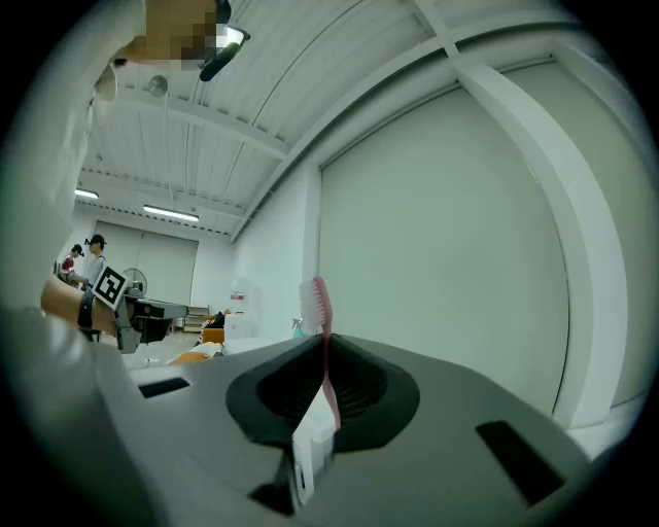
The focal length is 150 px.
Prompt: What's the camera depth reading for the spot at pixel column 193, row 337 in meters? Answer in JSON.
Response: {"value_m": 3.04}

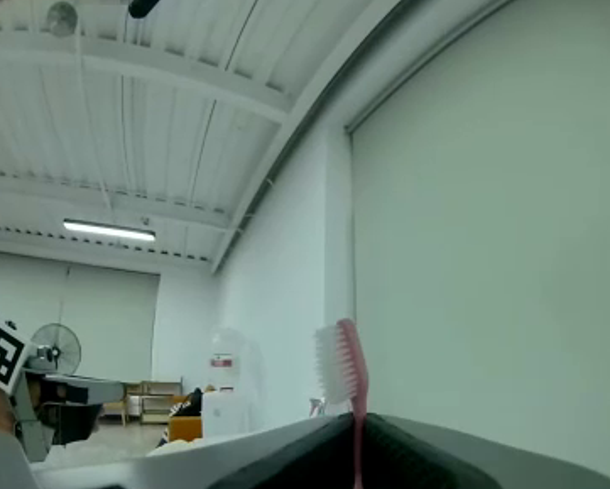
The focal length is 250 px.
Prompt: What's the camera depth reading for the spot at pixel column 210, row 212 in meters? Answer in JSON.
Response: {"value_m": 3.31}

